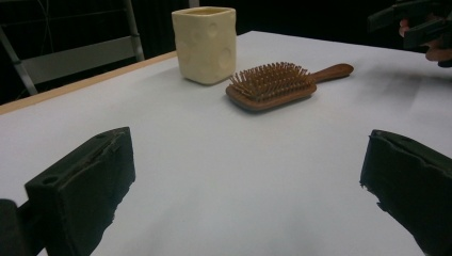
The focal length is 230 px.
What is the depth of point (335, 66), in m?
0.408
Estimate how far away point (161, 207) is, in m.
0.194
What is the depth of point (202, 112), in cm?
32.2
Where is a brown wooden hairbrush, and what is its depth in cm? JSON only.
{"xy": [270, 84], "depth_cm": 32.6}
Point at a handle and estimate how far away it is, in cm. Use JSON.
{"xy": [339, 70], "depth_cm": 39.9}
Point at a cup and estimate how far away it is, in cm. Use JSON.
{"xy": [203, 24], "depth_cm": 33.2}
